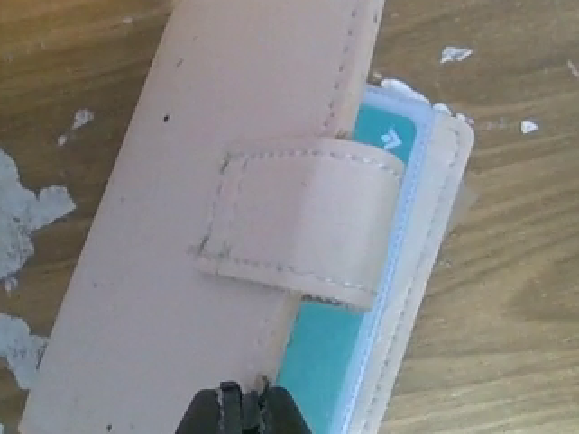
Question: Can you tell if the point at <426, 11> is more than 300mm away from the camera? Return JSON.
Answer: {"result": false}

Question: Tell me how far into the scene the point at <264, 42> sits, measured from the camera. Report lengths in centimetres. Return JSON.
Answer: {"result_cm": 12}

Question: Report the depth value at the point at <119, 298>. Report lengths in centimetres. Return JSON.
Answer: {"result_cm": 13}

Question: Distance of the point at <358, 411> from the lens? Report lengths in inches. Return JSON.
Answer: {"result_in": 7}

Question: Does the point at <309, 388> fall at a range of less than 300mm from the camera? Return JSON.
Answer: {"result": true}

